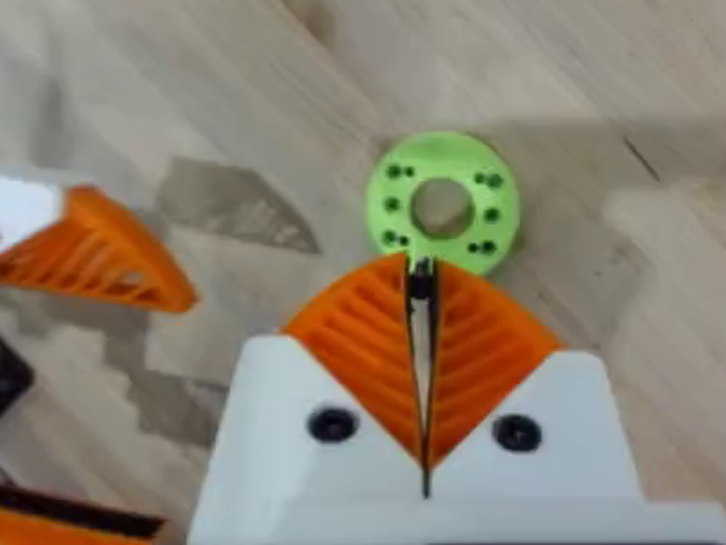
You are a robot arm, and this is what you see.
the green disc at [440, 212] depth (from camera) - 15.6 inches
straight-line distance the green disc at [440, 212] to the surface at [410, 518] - 12.1 inches
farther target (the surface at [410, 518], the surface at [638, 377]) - the surface at [638, 377]
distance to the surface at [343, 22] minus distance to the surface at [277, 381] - 10.0 inches
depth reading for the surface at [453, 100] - 15.2 inches
